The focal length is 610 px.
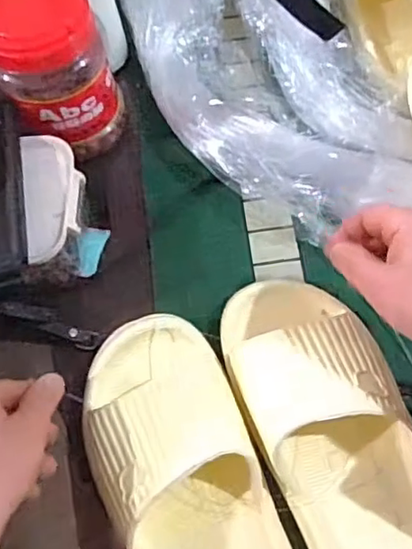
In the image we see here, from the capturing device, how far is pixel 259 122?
504mm

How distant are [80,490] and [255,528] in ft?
0.424

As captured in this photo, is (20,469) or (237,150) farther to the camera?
(237,150)

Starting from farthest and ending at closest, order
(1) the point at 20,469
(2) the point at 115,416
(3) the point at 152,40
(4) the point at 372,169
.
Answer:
1. (3) the point at 152,40
2. (4) the point at 372,169
3. (2) the point at 115,416
4. (1) the point at 20,469

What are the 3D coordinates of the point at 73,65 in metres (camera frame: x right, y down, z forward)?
(-0.102, -0.163, 0.480)

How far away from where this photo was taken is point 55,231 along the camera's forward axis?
447mm

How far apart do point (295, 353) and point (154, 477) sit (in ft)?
0.389

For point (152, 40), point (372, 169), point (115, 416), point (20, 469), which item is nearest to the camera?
point (20, 469)

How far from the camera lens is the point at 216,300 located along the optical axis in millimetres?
480

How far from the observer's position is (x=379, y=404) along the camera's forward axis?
1.230 ft

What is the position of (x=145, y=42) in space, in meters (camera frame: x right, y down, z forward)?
(-0.055, -0.214, 0.561)

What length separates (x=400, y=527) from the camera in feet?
1.260

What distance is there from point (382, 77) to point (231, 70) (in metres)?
0.135

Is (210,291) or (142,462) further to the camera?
(210,291)

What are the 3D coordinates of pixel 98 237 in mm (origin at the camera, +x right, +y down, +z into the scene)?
(-89, -32, 517)

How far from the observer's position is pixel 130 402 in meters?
0.414

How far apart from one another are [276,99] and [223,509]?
1.076 ft

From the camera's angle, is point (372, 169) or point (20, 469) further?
point (372, 169)

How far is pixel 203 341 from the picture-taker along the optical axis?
0.446 meters

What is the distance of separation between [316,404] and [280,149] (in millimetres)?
221

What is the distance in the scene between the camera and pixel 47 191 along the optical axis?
45.8 centimetres

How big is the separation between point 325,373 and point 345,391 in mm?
18

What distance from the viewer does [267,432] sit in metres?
0.379
